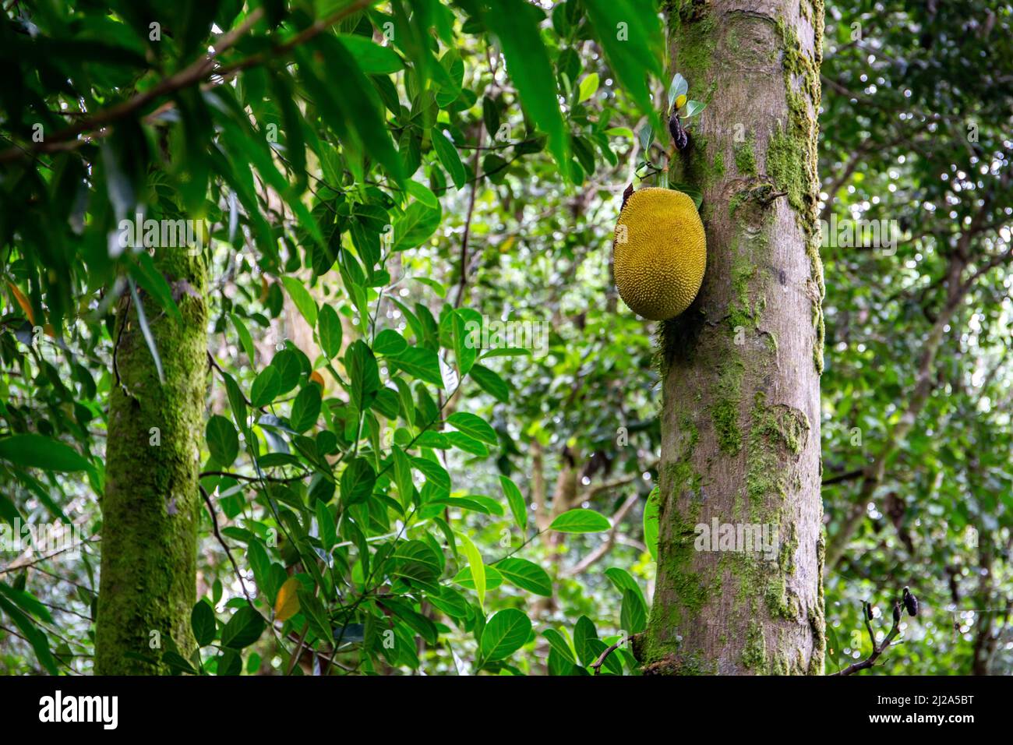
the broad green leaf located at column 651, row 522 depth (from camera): 275 centimetres
